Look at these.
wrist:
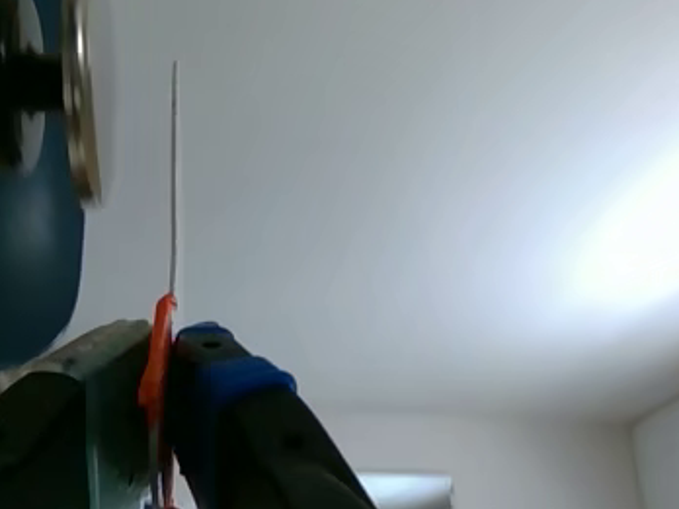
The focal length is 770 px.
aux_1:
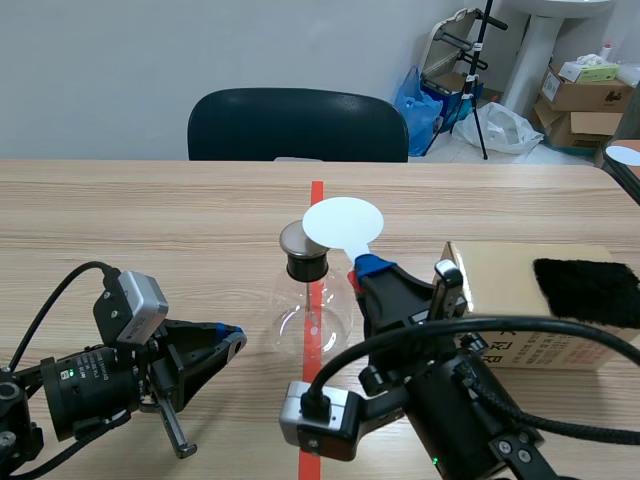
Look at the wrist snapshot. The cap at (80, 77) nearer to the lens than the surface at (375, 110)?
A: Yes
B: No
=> A
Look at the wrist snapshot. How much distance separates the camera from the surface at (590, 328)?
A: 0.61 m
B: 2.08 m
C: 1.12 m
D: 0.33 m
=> B
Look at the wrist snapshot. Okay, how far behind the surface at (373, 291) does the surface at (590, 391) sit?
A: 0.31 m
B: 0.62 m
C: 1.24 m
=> B
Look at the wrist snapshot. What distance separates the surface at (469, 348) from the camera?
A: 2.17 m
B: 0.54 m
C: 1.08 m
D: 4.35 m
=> A
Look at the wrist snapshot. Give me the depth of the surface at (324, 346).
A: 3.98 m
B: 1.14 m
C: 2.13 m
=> C
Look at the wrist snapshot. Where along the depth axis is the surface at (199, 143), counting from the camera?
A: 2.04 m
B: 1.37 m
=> B
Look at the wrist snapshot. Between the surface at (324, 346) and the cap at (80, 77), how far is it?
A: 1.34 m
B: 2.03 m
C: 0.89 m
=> B
